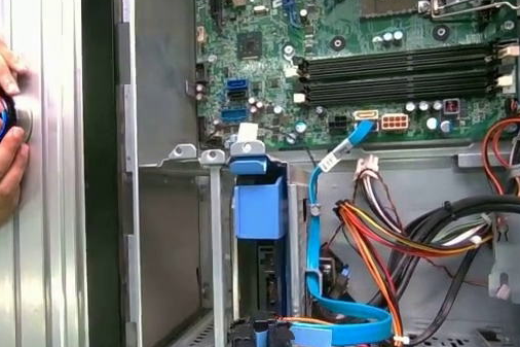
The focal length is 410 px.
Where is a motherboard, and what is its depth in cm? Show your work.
Pixel: (328, 33)
Opposite edges: (196, 43), (516, 43)
Size in pixels = 516 - 196 = 320 px
True size ≈ 24.2 cm
Depth = focal length × true size / size in pixels = 410 × 24.2 / 320 = 31.0 cm
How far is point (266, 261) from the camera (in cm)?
20.2
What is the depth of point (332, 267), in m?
0.312
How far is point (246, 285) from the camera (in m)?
0.205
